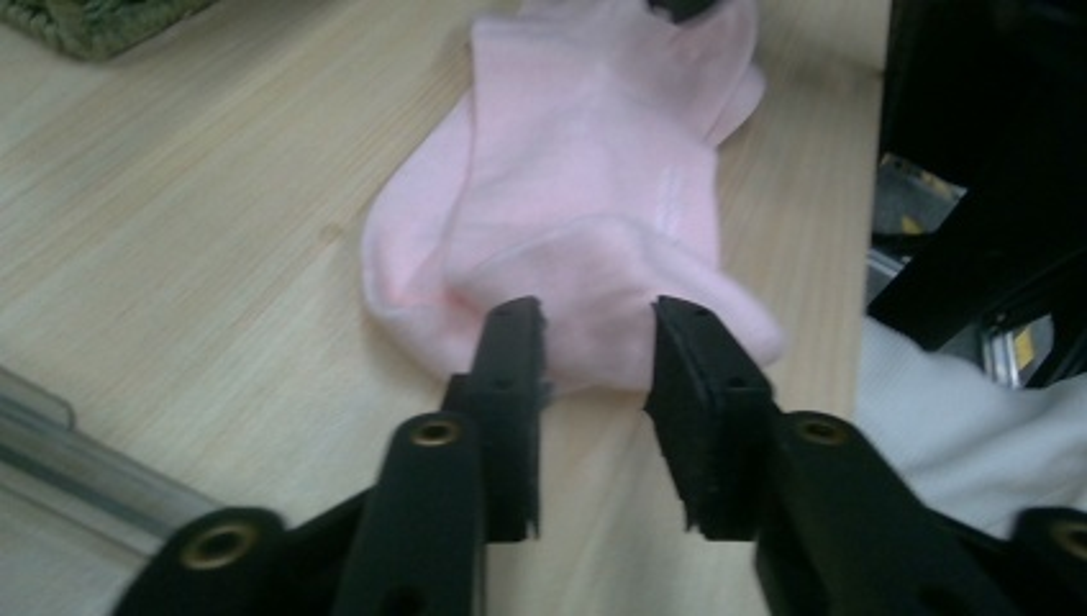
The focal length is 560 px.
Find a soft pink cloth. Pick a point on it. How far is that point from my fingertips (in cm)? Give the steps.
Where the fingertips would meet: pixel (591, 344), depth ≈ 11.4 cm
Soft pink cloth: pixel (549, 201), depth ≈ 14.9 cm
Forward = object depth − fingertip depth = 14.9 − 11.4 = 3.5 cm
Right of the fingertips ≈ -0.8 cm
Down from the fingertips ≈ -3.6 cm
Total distance = √(forward² + right² + down²) = √(3.5² + (-0.8)² + (-3.6)²) = 5.1 cm
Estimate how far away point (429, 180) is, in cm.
15.5
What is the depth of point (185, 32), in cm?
16.0
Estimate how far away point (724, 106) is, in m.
0.199
